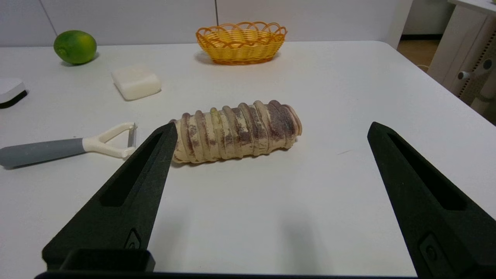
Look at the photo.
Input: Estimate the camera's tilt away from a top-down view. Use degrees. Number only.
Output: 52
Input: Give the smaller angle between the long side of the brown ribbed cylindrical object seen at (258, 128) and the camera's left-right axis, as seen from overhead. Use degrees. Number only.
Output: 10
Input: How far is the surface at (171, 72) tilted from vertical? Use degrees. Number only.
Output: 90
